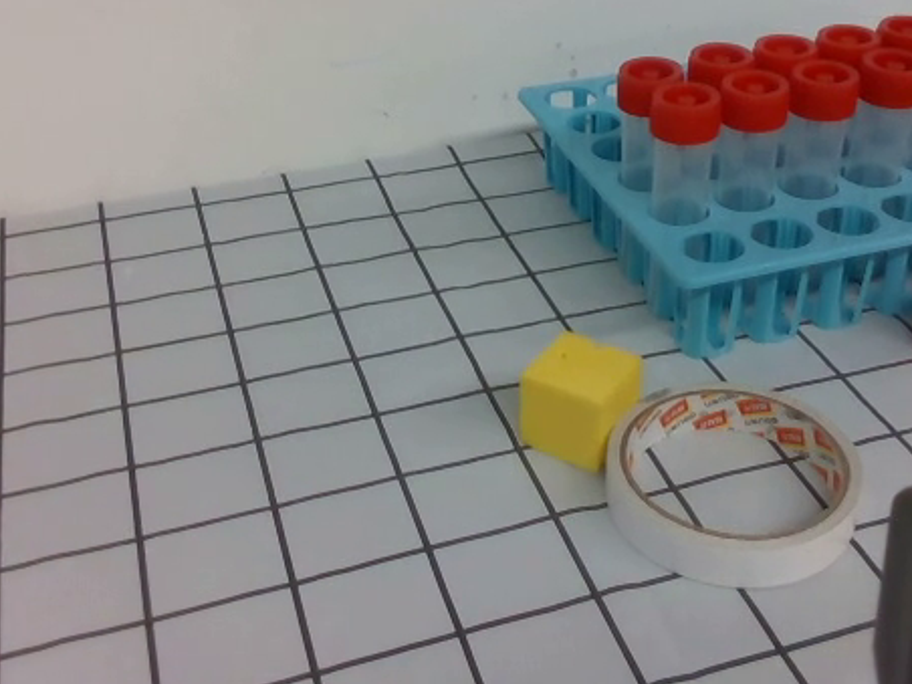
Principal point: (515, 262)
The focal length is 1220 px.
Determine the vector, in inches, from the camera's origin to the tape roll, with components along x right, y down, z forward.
2.7, 4.0, 16.5
